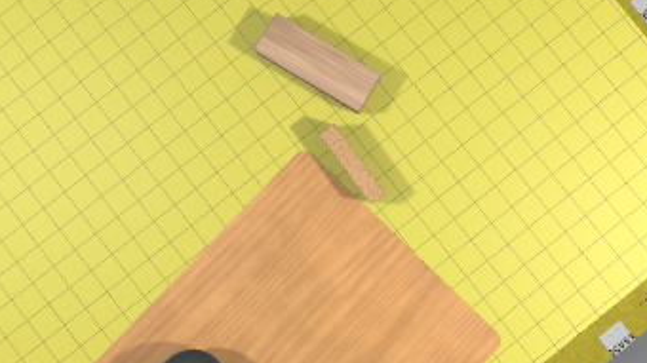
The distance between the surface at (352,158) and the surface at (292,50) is 11 centimeters.
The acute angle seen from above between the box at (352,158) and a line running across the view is 54 degrees.
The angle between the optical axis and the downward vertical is 4 degrees.
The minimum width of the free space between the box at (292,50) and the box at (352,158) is 2 centimeters.
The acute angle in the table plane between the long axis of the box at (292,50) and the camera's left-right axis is 31 degrees.
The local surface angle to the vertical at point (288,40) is 90 degrees.
